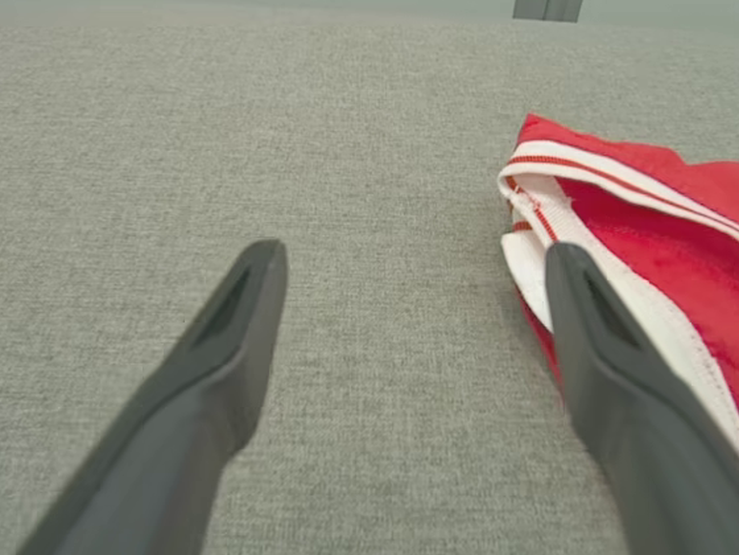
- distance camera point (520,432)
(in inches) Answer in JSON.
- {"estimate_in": 7.2}
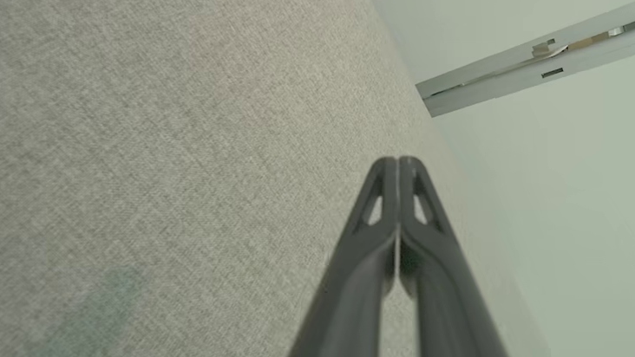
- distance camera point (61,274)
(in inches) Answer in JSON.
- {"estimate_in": 5.6}
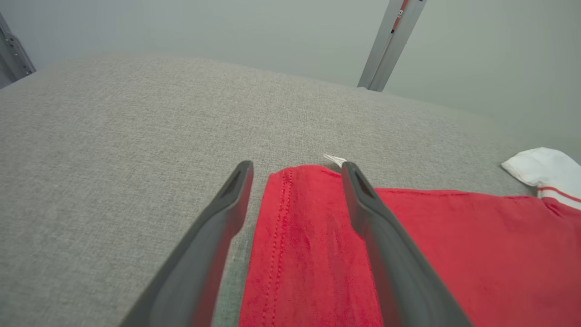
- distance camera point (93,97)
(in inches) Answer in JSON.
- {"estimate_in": 8.1}
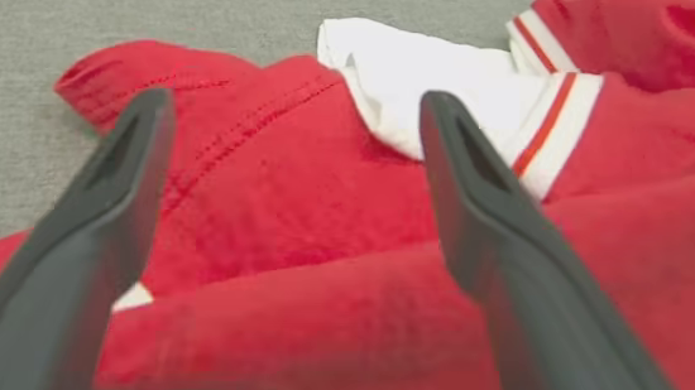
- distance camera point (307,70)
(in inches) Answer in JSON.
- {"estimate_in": 7.9}
